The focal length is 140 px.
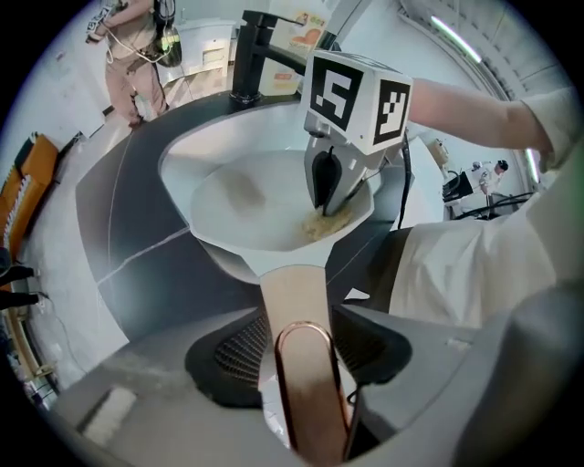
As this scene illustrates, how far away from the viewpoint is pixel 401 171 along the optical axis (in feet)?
1.175

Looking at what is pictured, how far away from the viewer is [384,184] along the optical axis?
0.307 meters

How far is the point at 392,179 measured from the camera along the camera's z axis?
0.328 m

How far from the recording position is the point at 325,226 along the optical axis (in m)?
0.216

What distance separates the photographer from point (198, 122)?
0.199 m

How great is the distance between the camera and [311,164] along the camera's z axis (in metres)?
0.188

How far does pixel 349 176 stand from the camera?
0.495ft
